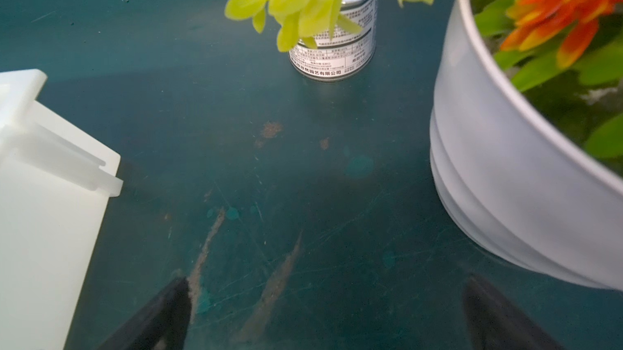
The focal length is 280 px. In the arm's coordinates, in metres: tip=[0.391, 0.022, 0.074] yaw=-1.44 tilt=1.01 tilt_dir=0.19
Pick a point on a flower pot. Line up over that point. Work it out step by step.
Flower pot: pixel (532, 198)
Spot straight below the gripper: (327, 300)
Gap right in the image ≈ 0.063 m
Gap up in the image ≈ 0.020 m
Image right, in the arm's axes = (cos(yaw), sin(yaw)) = (cos(-1.44), sin(-1.44)) = (0.130, -0.991)
Image up, in the arm's axes = (-sin(yaw), cos(yaw)) = (0.991, 0.130)
Move = gap right × image right + gap up × image up = 0.063 × (0.130, -0.991) + 0.020 × (0.991, 0.130) = (0.028, -0.060) m
New position = tip + move = (0.391, 0.022) + (0.028, -0.060) = (0.419, -0.038) m
Length of the move = √(0.028² + (-0.060)²) = 0.066 m
Lined up before moving (within 0.02 m)? 0.066 ≥ 0.02, so no
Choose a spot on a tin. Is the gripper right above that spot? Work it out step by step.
Tin: pixel (340, 56)
Spot straight below the gripper: (327, 300)
Gap right in the image ≈ 0.015 m
Gap up in the image ≈ 0.144 m
Image right, in the arm's axes = (cos(yaw), sin(yaw)) = (cos(-1.44), sin(-1.44)) = (0.130, -0.991)
Image up, in the arm's axes = (-sin(yaw), cos(yaw)) = (0.991, 0.130)
Move = gap right × image right + gap up × image up = 0.015 × (0.130, -0.991) + 0.144 × (0.991, 0.130) = (0.145, 0.004) m
New position = tip + move = (0.391, 0.022) + (0.145, 0.004) = (0.536, 0.026) m
Length of the move = √(0.145² + 0.004²) = 0.145 m
Lined up (within 0.02 m)? 0.145 ≥ 0.02, so no
